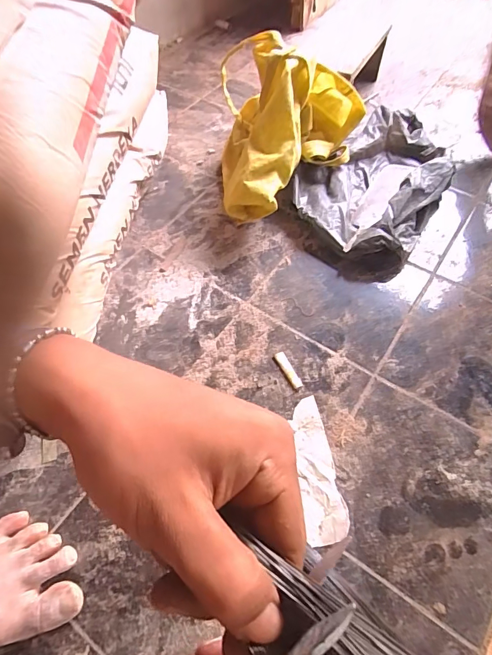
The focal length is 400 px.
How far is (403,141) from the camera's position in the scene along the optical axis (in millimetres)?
743

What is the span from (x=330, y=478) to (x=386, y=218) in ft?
1.230

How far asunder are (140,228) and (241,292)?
22.1cm

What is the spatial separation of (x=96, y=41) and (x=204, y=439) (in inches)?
15.43

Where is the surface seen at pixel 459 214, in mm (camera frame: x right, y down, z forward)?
(363, -192, 680)

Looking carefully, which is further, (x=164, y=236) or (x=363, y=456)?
(x=164, y=236)

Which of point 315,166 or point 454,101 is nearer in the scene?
point 315,166

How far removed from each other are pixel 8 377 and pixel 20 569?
34.1cm

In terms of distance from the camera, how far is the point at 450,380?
50.7cm

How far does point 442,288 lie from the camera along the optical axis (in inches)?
23.34

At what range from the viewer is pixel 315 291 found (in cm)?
59.3

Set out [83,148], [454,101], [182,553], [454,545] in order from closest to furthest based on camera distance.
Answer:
[182,553], [83,148], [454,545], [454,101]

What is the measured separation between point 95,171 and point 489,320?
0.544 metres

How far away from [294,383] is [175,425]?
1.221 ft

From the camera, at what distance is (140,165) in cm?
63.2

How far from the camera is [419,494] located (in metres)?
0.435

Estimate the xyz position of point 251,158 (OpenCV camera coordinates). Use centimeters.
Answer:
(0.9, -24.7, 58.4)

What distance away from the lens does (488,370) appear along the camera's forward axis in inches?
20.18

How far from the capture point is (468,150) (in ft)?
2.556

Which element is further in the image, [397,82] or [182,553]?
[397,82]

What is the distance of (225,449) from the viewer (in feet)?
0.501

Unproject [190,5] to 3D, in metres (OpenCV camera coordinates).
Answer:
(-0.140, -0.816, 1.017)

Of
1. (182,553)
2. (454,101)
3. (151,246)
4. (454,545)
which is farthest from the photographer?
(454,101)
